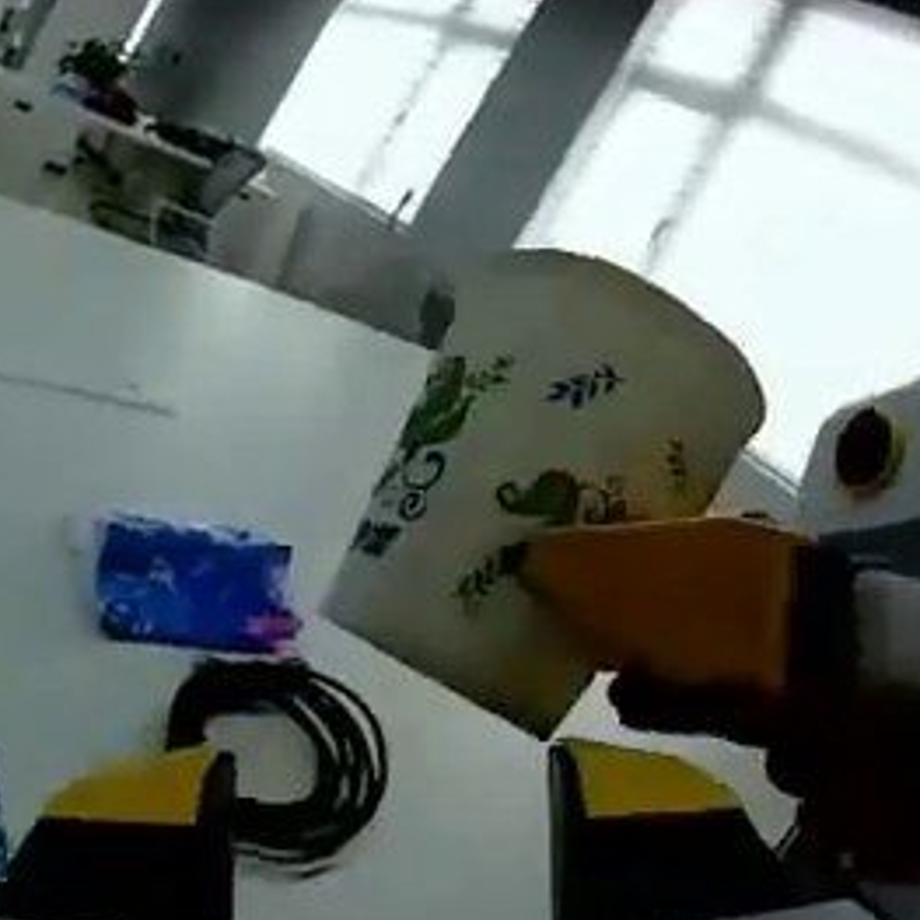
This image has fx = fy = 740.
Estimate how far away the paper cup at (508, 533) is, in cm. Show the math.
Physical span ≈ 8.1 cm
Edge pixels: (429, 673), (650, 287)
Span in pixels = √((650 - 429)² + (673 - 287)²) = 445 px
Depth = focal length × physical span / span in pixels = 740 × 8.1 / 445 = 13.5 cm
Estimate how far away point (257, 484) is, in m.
0.589
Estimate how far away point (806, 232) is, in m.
2.237
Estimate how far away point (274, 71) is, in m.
4.649
